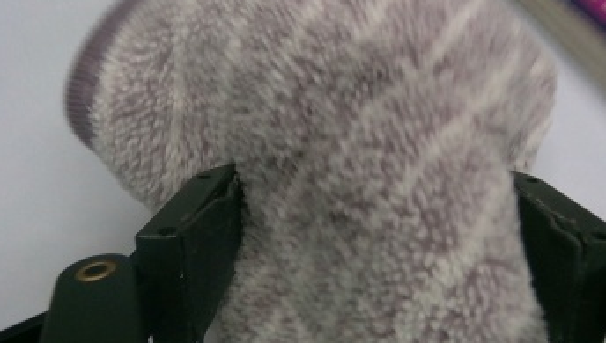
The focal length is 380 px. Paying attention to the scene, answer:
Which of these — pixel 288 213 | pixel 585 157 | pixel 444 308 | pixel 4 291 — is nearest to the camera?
pixel 444 308

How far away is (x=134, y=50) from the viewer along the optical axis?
3.84 inches

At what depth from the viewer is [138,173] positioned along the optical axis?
0.088m

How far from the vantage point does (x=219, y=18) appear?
0.087 metres

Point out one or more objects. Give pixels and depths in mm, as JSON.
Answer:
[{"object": "sock", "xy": [365, 178], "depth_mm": 69}]

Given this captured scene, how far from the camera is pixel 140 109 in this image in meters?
0.098

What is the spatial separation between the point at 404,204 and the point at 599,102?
5.21 inches

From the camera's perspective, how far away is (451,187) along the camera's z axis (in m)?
0.056

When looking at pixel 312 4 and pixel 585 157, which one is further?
pixel 585 157

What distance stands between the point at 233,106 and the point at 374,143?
0.035 m

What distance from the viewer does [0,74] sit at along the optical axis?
149mm

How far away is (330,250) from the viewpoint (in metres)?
0.074

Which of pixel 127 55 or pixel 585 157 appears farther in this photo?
pixel 585 157

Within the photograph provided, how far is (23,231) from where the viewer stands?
4.77 inches

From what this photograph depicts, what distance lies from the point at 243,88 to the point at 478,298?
2.41 inches

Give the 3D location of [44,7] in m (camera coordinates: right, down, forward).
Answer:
(-0.108, -0.069, 0.166)

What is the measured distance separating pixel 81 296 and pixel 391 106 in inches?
2.32

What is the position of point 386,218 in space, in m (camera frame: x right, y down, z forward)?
(0.015, 0.008, 0.066)
